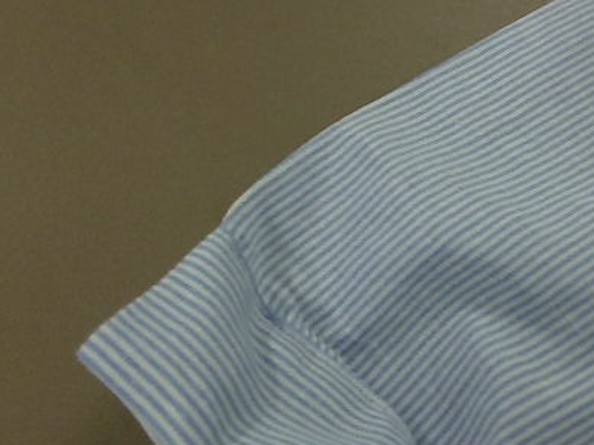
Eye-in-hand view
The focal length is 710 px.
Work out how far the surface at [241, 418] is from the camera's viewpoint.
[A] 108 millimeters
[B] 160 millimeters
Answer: B
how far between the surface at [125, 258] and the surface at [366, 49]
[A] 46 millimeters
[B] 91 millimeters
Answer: B
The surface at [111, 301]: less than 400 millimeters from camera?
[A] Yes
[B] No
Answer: A
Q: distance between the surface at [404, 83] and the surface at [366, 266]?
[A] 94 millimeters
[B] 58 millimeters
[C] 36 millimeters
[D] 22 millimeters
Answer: B
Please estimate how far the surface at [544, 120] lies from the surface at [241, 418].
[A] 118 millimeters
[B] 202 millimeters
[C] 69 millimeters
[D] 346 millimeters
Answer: A
